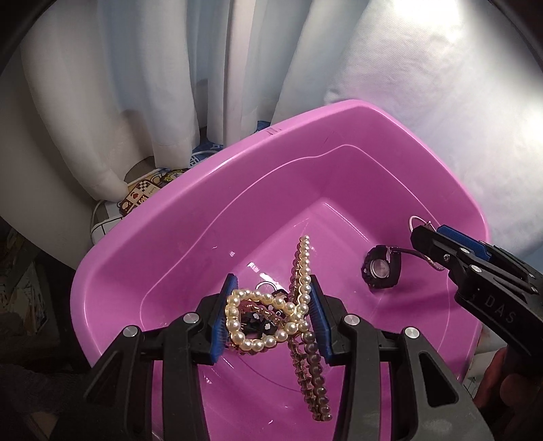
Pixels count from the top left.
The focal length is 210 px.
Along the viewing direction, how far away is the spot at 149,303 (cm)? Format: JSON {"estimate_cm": 14.8}
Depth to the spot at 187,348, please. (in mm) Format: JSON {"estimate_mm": 60}
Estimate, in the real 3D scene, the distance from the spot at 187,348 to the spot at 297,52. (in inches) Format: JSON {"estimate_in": 14.1}
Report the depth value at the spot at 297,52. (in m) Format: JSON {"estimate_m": 0.230}
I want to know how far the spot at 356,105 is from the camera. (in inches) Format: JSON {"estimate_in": 7.9}
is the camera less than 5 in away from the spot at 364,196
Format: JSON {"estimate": false}
